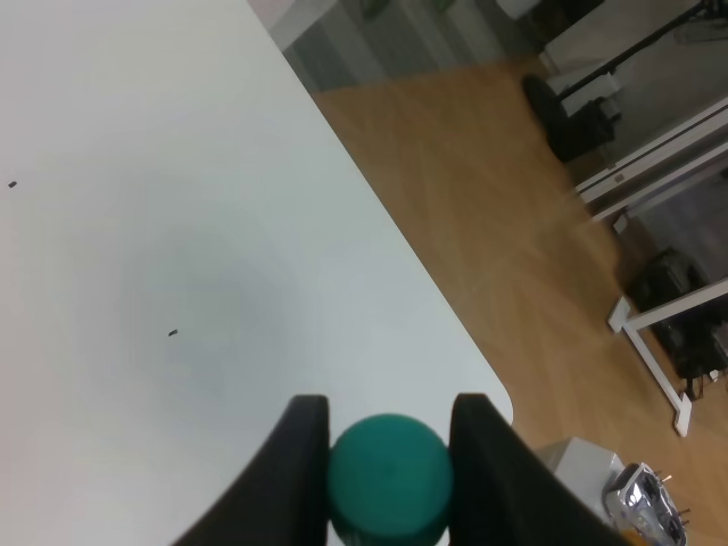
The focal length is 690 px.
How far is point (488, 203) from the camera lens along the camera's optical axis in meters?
2.346

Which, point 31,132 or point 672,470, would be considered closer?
point 31,132

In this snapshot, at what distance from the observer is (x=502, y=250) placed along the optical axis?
7.482ft

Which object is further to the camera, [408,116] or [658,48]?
[658,48]

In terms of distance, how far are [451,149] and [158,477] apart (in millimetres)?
2084

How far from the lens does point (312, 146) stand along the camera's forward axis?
527 millimetres

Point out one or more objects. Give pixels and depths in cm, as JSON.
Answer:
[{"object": "teal cap", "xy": [391, 478], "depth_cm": 10.2}]

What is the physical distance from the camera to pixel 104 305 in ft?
1.150

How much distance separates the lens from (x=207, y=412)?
1.181 feet

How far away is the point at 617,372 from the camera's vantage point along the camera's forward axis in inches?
99.49

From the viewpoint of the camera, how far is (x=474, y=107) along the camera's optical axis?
258.3 centimetres

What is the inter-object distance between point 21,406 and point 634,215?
3.572 m

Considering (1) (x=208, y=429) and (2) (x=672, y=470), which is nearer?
(1) (x=208, y=429)

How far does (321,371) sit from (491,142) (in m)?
2.250

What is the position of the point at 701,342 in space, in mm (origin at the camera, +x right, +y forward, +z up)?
(1537, 3168, -337)

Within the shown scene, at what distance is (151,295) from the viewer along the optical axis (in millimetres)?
371

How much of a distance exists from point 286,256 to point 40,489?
20.7 centimetres

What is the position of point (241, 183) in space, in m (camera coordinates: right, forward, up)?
(-0.080, 0.457, 0.056)
